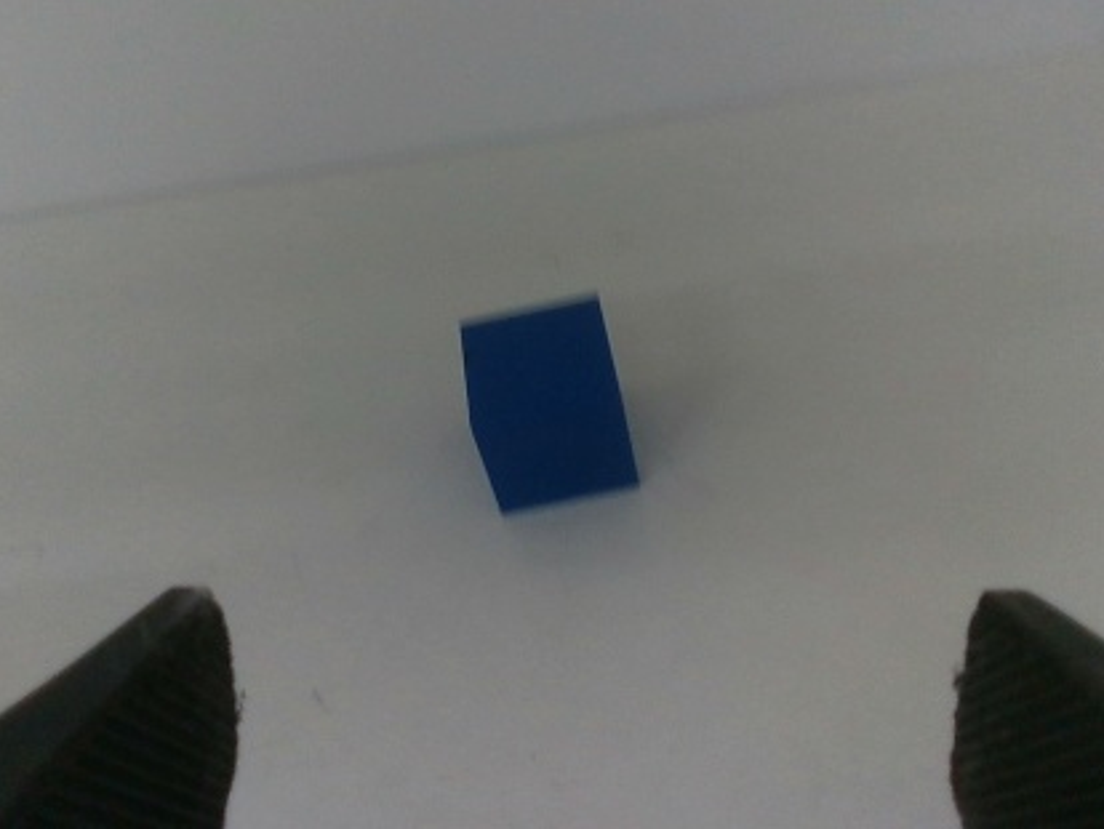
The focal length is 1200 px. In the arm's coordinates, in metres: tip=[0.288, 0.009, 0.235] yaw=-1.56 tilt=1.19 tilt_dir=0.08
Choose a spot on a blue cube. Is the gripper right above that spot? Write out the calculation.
Blue cube: pixel (548, 406)
Going straight down, the gripper lands: below the image
Error right in the image ~ -0.032 m
Error up in the image ~ 0.206 m
Image right, in the arm's axes = (cos(yaw), sin(yaw)) = (cos(-1.56), sin(-1.56)) = (0.011, -1.000)
Image up, in the arm's axes = (-sin(yaw), cos(yaw)) = (1.000, 0.011)
Move = error right * image right + error up * image up = -0.032 * (0.011, -1.000) + 0.206 * (1.000, 0.011) = (0.206, 0.034) m
Target = tip + move = (0.288, 0.009) + (0.206, 0.034) = (0.494, 0.043) m
Distance to move = sqrt(0.206**2 + 0.034**2) = 0.209 m
Lined up (within 0.02 m)? 0.209 >= 0.02, so no
